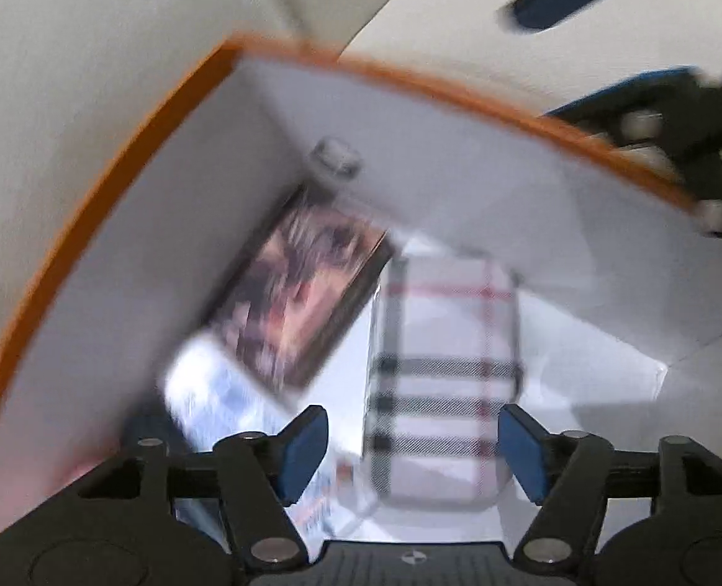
Judge whether the spot at (470, 523) lies more than 10 inches away from the camera. (Y/N)
Answer: N
The orange box at (185, 191) nearer to the lens than the spot at (708, 472)? (Y/N)
Answer: N
Determine whether the spot at (480, 228) is positioned at a distance of less than 4 inches from the camera. (Y/N)
Answer: N
What is the true 3D distance from the spot at (86, 88) to the orange box at (185, 191), in inches? Roughly is fine. Leave out the unit.
Answer: 5
From this vantage point, how far off is the spot at (690, 505), in inches? Roughly is fine. Leave out the unit.
Answer: 2
Measure the spot at (655, 299) to the spot at (418, 327), straight line. Use inches. Roughly is fine. Leave out the unit.
Answer: 4
What is the distance between the camera and the spot at (86, 88), in inches? Roughly is fine. Leave out the unit.
Answer: 9
Would you say the spot at (655, 299) or the spot at (418, 327) is farther from the camera?
Answer: spot at (418, 327)
